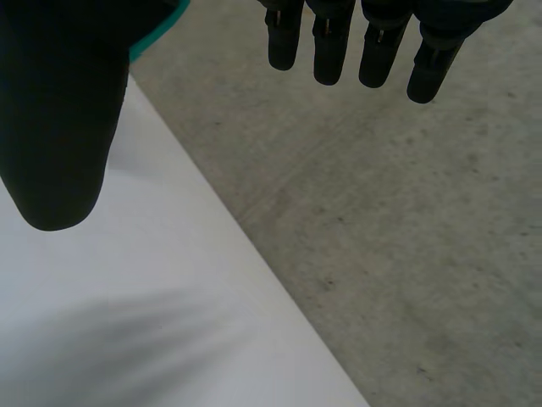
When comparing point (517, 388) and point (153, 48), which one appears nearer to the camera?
point (517, 388)

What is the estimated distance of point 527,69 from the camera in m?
0.541

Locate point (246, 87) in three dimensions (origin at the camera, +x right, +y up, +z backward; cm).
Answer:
(-4.9, 25.1, -74.3)

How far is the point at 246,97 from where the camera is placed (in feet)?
2.423

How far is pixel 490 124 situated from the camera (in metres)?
0.551

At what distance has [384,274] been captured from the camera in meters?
0.584

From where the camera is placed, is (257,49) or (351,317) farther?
(257,49)

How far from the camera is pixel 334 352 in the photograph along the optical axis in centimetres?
59.6

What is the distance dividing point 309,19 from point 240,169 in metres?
0.351

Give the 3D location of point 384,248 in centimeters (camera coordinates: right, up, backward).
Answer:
(20.5, -8.4, -59.0)

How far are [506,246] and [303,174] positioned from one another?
360mm

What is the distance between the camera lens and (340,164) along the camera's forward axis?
0.640m

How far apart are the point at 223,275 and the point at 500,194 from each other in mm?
463

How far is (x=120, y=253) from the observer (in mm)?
396

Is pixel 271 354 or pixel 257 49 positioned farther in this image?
pixel 257 49

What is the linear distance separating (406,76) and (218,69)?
0.413 metres

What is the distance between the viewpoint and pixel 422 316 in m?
0.553

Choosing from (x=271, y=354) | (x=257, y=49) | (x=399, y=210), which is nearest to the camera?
(x=271, y=354)

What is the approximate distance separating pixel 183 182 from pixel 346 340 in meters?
0.418

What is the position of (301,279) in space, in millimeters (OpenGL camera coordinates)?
(63, -150, -639)

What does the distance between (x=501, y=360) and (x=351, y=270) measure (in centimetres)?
25.8

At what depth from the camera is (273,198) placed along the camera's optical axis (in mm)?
681

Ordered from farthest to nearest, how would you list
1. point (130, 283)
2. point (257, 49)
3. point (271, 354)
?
point (257, 49)
point (271, 354)
point (130, 283)
